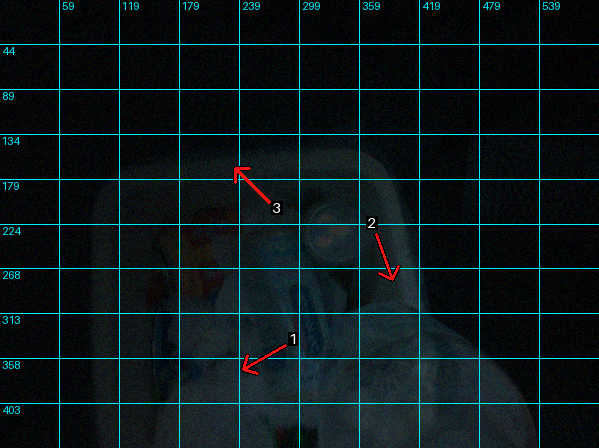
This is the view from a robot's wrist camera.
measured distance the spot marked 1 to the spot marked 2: 0.168 meters
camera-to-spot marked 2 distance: 0.433 meters
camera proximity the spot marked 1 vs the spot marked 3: The spot marked 3
